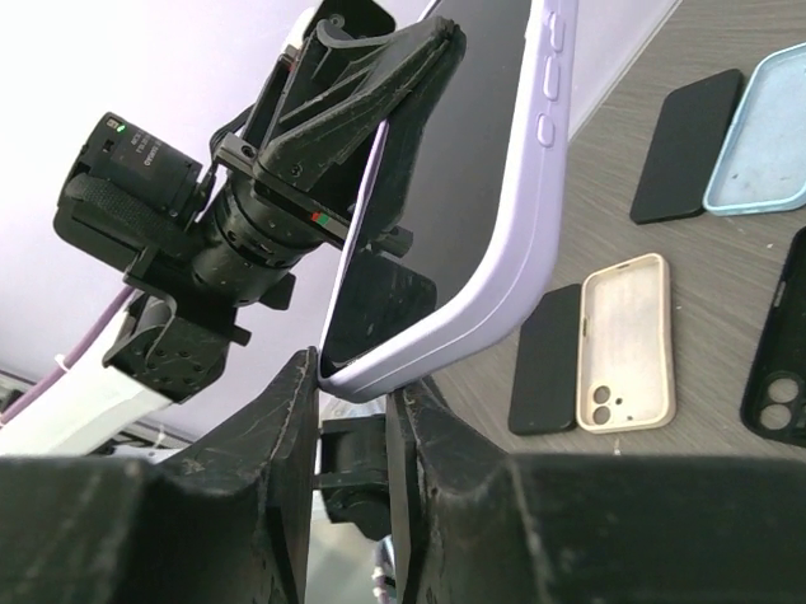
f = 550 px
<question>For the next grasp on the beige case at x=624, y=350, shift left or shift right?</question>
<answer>Right.</answer>
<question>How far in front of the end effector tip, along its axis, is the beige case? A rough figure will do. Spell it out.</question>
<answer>Eighteen centimetres.</answer>
